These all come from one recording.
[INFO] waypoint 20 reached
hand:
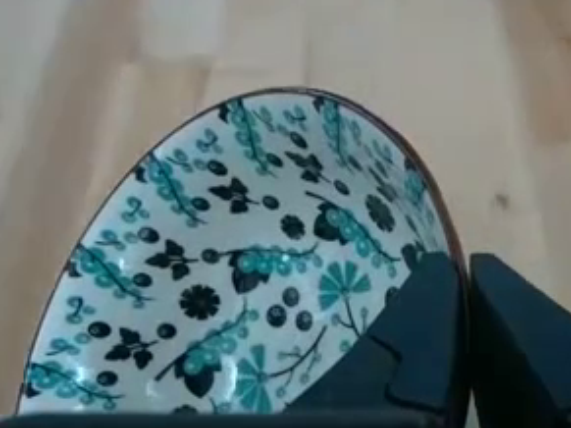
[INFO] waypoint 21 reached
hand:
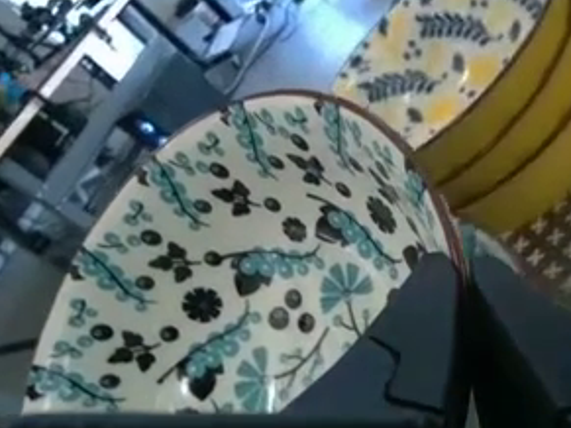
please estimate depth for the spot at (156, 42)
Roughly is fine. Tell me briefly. The camera is 3947mm from the spot at (156, 42).
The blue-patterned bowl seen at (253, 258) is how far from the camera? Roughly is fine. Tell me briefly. Roughly 165mm from the viewpoint.
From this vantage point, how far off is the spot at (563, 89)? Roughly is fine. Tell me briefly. Estimated at 187mm.
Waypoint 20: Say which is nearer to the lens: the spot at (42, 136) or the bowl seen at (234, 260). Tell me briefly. The bowl seen at (234, 260) is in front.
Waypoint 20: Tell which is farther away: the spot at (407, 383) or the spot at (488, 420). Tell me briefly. Looks like the spot at (488, 420).
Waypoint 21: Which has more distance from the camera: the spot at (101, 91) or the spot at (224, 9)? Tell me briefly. Farther: the spot at (224, 9)
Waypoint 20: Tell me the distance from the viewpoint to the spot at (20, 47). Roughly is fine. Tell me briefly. It's about 337mm away.
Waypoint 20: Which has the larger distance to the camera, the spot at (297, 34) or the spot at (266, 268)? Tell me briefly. I think the spot at (297, 34).
